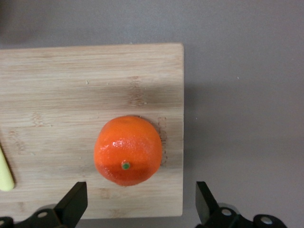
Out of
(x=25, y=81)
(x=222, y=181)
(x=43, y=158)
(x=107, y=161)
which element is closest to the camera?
(x=107, y=161)

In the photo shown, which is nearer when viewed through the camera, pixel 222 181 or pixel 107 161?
pixel 107 161

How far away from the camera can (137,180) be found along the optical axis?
0.189 metres

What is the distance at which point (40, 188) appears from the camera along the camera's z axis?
0.253m

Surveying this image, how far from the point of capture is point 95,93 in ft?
0.701

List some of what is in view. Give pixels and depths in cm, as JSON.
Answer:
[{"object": "board", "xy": [71, 94], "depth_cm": 21.4}]

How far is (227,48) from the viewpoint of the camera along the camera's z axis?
0.213 m

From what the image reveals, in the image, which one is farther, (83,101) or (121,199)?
(121,199)

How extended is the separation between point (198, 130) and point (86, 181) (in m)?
0.165

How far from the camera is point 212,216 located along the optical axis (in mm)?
103

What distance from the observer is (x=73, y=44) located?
0.691 feet

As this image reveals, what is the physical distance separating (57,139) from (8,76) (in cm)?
8.9

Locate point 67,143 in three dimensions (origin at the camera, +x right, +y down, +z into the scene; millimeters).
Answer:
(-109, 35, 232)

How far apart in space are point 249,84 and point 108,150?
7.21 inches

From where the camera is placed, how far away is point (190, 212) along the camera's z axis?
0.280 m

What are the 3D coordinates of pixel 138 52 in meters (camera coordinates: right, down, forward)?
(-0.016, -0.069, 0.202)

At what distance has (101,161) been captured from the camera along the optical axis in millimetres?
180

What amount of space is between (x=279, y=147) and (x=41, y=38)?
1.084ft
